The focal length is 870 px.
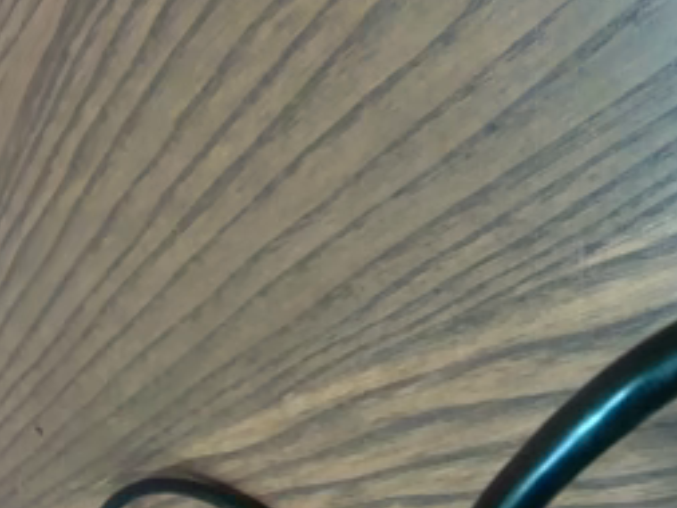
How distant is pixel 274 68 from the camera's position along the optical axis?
185 millimetres

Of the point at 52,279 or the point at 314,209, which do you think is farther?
the point at 52,279

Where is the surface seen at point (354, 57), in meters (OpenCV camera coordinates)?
(0.004, -0.038, 0.169)

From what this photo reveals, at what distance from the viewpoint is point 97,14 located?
224mm

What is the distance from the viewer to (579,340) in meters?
0.149

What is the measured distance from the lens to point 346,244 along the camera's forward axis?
0.601 feet

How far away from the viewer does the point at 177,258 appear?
0.749 ft

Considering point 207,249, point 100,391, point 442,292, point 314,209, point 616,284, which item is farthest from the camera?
point 100,391

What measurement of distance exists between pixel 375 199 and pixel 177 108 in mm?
63

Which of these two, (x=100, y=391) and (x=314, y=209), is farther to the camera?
(x=100, y=391)

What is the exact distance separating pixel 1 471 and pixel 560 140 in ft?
0.942

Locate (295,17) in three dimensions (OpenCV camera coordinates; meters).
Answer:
(-0.008, -0.047, 0.177)

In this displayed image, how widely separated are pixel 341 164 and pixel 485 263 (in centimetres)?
3.8

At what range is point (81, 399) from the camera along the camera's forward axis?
0.287 meters

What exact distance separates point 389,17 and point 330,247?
51 mm

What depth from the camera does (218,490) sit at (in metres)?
0.245

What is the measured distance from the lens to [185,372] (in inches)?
9.44

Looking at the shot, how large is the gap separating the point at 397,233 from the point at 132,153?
0.288 ft

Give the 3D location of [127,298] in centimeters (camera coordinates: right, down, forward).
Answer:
(-5.8, 1.3, 25.0)

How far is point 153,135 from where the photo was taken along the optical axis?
0.221m

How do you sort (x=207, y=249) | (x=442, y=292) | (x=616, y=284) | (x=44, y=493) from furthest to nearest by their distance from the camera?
(x=44, y=493), (x=207, y=249), (x=442, y=292), (x=616, y=284)

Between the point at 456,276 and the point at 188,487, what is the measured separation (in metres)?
0.126

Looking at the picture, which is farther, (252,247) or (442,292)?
(252,247)
